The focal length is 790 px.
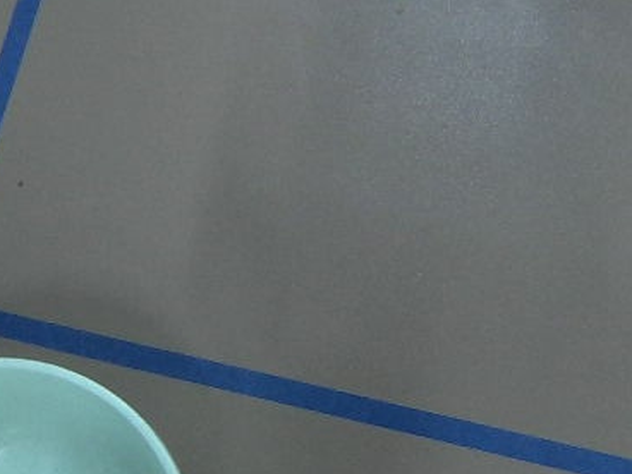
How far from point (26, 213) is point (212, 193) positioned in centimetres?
7.7

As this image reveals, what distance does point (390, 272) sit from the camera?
0.323m

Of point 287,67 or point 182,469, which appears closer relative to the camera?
point 182,469

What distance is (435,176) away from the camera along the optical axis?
32.8 cm

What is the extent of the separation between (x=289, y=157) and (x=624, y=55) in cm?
14.9

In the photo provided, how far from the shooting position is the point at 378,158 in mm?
331

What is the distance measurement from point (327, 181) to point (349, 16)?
0.073 meters

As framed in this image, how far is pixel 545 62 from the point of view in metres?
0.333

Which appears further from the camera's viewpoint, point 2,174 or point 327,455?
point 2,174

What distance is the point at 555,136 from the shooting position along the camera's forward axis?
328mm

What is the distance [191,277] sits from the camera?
1.074 feet

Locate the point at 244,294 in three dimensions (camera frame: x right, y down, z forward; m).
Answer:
(-0.029, 0.023, 0.325)

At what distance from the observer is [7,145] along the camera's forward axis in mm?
341

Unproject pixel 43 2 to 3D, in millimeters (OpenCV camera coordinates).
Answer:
(-117, -101, 351)

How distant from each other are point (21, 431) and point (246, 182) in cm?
13.0

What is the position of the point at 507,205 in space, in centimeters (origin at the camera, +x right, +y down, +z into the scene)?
(7.9, -1.3, 32.4)

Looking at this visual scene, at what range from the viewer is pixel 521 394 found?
0.312 m

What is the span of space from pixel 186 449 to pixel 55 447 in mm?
49

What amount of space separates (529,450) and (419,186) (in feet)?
0.377

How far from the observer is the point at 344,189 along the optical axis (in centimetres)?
32.9
